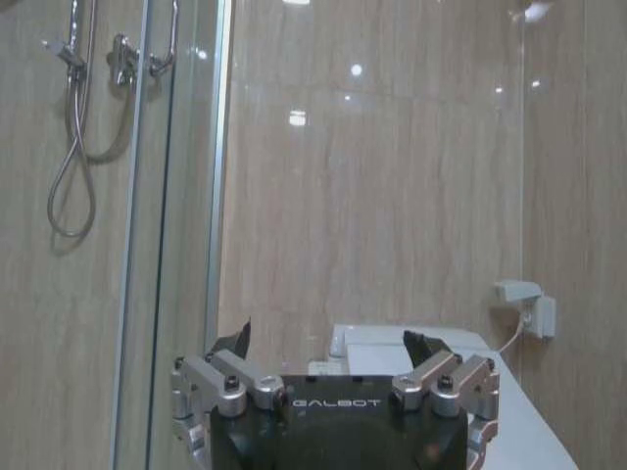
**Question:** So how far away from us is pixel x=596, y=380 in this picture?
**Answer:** 831 mm

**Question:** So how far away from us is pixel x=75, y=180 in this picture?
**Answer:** 997 mm

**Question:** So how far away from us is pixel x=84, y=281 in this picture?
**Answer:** 971 mm

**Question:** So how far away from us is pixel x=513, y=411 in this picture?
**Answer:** 628 mm

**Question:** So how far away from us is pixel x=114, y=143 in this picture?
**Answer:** 1014 mm

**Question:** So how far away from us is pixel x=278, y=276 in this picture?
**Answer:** 1041 mm

